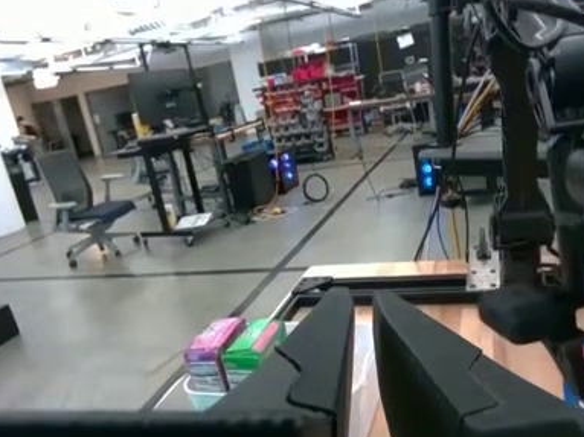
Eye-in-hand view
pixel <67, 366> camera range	2275mm
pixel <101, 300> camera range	2900mm
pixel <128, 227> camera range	3901mm
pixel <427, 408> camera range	69mm
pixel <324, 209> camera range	3516mm
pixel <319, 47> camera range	4807mm
